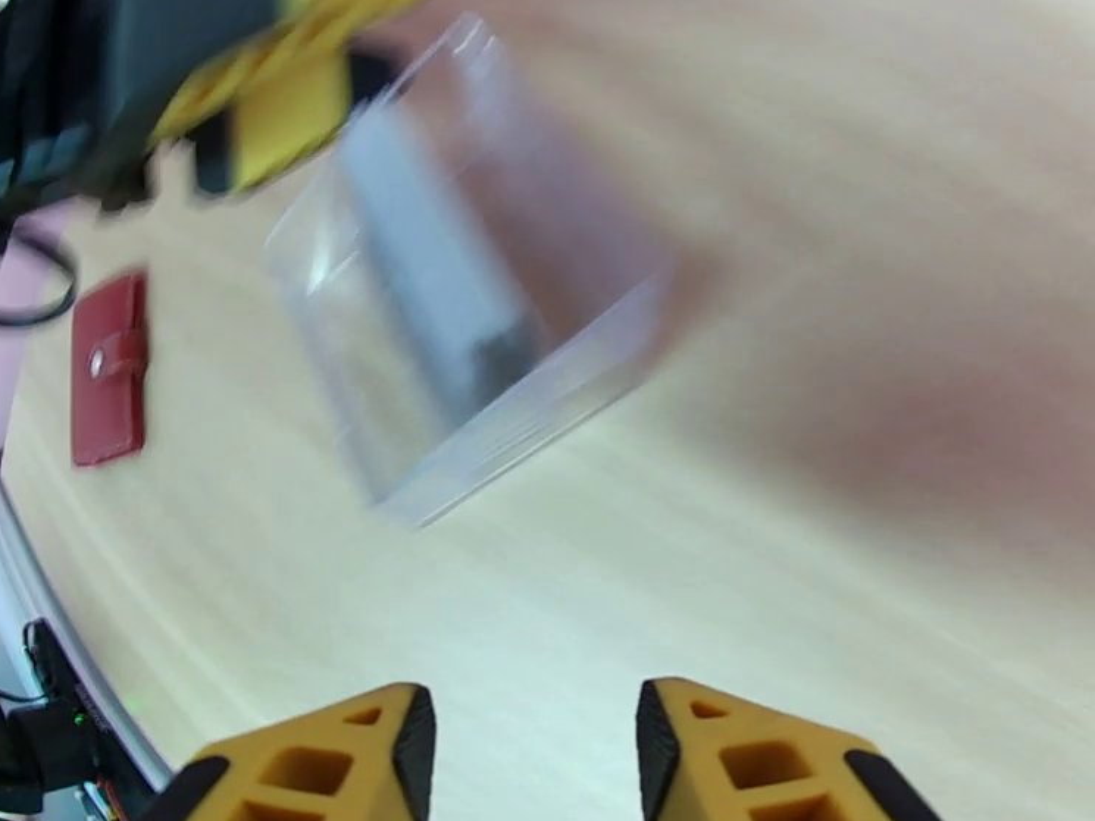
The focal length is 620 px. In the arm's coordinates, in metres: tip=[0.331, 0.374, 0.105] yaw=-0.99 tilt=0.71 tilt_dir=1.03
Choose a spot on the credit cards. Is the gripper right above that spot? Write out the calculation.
Credit cards: at (485, 344)
Spot straight below the gripper: (652, 605)
Error right in the picture ≈ -0.024 m
Error up in the picture ≈ 0.069 m
Picture right, in the arm's axes = (cos(yaw), sin(yaw)) = (cos(-0.99), sin(-0.99)) = (0.549, -0.836)
Picture up, in the arm's axes = (-sin(yaw), cos(yaw)) = (0.836, 0.549)
Move = error right × picture right + error up × picture up = -0.024 × (0.549, -0.836) + 0.069 × (0.836, 0.549) = (0.045, 0.058) m
New position = tip + move = (0.331, 0.374) + (0.045, 0.058) = (0.376, 0.432) m
Length of the move = √(0.045² + 0.058²) = 0.073 m
Lined up (within 0.02 m)? 0.073 ≥ 0.02, so no
